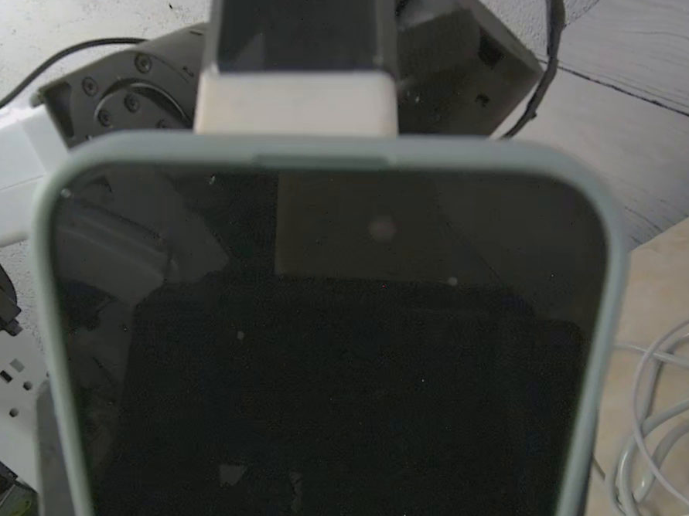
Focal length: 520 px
quick q: point (42,228) farther from cam than point (181,1)?
A: No
B: Yes
Answer: A: No
Answer this for the image: point (25,372) closer to the camera than point (615,125)?
A: Yes
B: No
Answer: A: Yes
What's the 3D distance point (4,77) to point (42,228)?
A: 64 centimetres
B: 107 centimetres
Answer: A: 64 centimetres
Point (673,330): more than 71 centimetres from the lens or not?
A: Yes
B: No
Answer: B: No
If you stretched a string from point (615,125) straight to point (181,1), how long would it be?
A: 104 centimetres
B: 22 centimetres
C: 48 centimetres
D: 10 centimetres
Answer: C: 48 centimetres
At what distance from the camera does point (4,89) appear?
A: 57 centimetres
B: 99 centimetres
Answer: A: 57 centimetres
